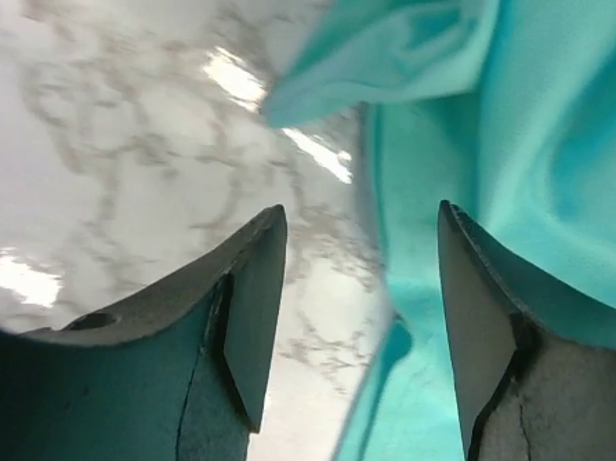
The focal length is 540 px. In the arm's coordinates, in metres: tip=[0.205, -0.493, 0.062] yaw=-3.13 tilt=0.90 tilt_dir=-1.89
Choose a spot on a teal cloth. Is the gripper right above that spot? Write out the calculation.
Teal cloth: at (561, 22)
Where the gripper would land: (309, 199)
Gap right in the picture ≈ 0.060 m
Gap up in the picture ≈ 0.056 m
Picture right, in the arm's axes = (cos(yaw), sin(yaw)) = (cos(-3.13), sin(-3.13)) = (-1.000, -0.012)
Picture up, in the arm's axes = (-sin(yaw), cos(yaw)) = (0.012, -1.000)
Move = gap right × picture right + gap up × picture up = 0.060 × (-1.000, -0.012) + 0.056 × (0.012, -1.000) = (-0.059, -0.057) m
Target = tip + move = (0.205, -0.493) + (-0.059, -0.057) = (0.146, -0.550) m
Length of the move = √((-0.059)² + (-0.057)²) = 0.082 m
Lined up (within 0.02 m)? 0.082 ≥ 0.02, so no
